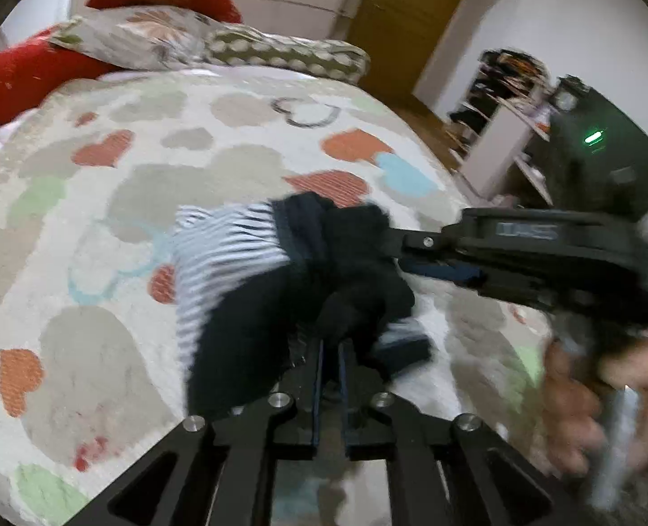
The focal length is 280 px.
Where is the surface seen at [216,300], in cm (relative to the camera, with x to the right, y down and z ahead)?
(-5.9, 2.0, 14.2)

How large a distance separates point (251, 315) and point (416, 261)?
0.306 feet

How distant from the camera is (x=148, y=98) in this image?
0.33 metres

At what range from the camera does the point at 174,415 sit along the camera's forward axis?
0.429 feet

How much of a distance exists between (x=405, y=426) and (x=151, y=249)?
215 mm

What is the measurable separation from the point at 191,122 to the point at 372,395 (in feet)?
1.29

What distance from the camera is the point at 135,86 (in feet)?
1.19

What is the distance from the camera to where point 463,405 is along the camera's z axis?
0.18 metres

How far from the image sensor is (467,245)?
0.09 meters

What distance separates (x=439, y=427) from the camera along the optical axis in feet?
0.21

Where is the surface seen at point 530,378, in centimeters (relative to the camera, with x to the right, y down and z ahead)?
(22.2, 12.3, 21.6)

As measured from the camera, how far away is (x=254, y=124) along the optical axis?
1.146 ft

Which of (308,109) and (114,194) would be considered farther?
(308,109)

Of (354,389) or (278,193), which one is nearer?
(354,389)

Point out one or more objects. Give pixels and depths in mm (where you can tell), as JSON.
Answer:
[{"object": "pants", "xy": [225, 258], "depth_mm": 148}, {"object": "wooden door", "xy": [400, 21]}, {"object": "bedspread", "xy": [109, 186], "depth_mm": 216}, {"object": "cluttered shelf", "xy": [503, 120], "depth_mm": 1196}]

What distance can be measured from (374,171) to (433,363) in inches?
9.76

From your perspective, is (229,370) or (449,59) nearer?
(229,370)

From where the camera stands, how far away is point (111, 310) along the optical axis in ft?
0.50
